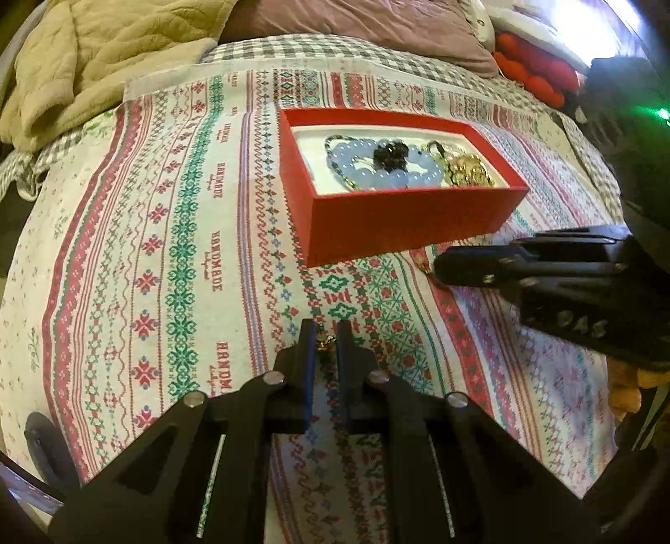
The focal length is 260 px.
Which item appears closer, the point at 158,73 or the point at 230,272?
the point at 230,272

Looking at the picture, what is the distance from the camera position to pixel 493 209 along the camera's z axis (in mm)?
162

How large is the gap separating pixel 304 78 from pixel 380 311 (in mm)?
312

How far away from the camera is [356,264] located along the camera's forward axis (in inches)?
6.38

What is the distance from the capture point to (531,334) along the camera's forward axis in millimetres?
147

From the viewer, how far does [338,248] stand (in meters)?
0.149

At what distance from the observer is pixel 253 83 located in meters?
0.261

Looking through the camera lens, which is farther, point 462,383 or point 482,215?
point 482,215

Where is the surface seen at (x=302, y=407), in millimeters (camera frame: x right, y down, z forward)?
(-7, 43, 69)

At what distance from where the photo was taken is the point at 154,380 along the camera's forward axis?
0.109 m

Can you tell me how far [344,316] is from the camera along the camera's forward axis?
0.467ft

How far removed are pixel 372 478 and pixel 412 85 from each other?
44.9 cm

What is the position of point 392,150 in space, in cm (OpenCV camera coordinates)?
(4.4, -7.3, 15.0)

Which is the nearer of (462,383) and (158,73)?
(462,383)

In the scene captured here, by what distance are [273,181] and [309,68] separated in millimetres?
228

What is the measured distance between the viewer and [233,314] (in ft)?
0.444

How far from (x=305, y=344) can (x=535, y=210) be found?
30.2cm

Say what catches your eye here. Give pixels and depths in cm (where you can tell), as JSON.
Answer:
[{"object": "mauve pillow", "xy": [356, 29]}, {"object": "crumpled beige quilted blanket", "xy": [84, 55]}, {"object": "small gold earring", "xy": [325, 343], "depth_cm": 13.2}, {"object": "patterned cross-stitch bedspread", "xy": [180, 234], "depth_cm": 15.6}]
